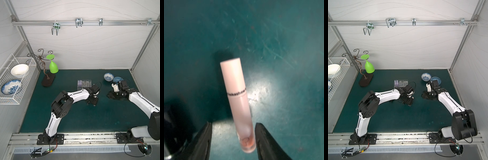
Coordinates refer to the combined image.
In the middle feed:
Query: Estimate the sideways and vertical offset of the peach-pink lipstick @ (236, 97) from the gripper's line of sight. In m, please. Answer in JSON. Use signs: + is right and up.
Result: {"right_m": 0.002, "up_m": 0.038}
